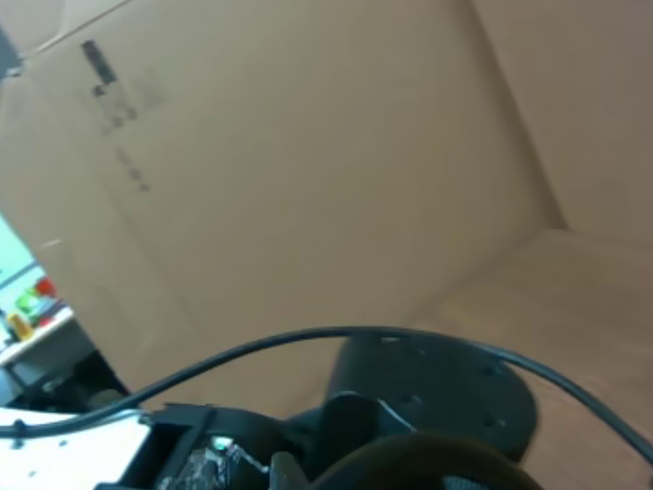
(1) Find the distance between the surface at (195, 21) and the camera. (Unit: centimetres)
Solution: 87.4 centimetres.
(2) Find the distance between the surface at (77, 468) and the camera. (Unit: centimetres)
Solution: 24.9 centimetres.
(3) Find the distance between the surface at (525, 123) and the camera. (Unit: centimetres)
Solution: 99.0 centimetres.
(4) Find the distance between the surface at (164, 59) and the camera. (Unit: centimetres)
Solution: 86.7 centimetres.
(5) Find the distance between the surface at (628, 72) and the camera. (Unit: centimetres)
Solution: 74.5 centimetres.
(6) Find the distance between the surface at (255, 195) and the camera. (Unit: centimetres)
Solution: 93.9 centimetres.
